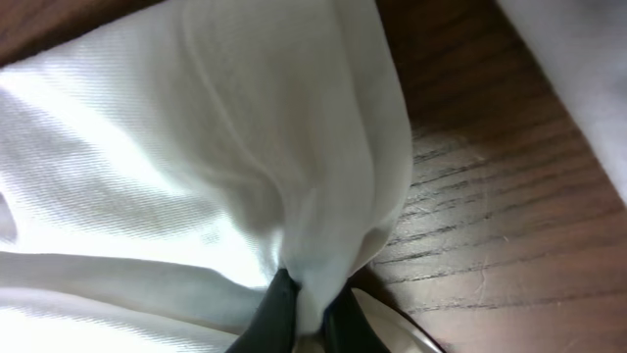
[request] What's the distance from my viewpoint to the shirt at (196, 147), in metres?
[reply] about 0.076 metres
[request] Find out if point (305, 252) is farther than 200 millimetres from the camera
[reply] no
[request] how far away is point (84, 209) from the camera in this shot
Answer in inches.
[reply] about 3.5 inches
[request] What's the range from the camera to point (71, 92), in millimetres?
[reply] about 73 millimetres
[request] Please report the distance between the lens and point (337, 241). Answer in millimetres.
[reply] about 80 millimetres
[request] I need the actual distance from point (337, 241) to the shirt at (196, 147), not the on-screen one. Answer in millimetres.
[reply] about 42 millimetres
